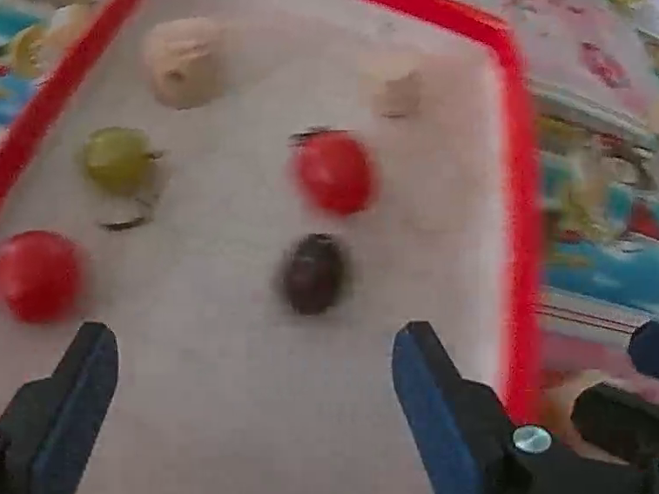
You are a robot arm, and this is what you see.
In this image, the depth of the green grape-like fruit located at column 115, row 159 is roughly 7.6 inches.
The dark plum-coloured fruit located at column 313, row 273 is approximately 0.9 inches in width.
Of the dark plum-coloured fruit located at column 313, row 273 and the red-rimmed tray located at column 518, row 116, the camera is farther from the red-rimmed tray.
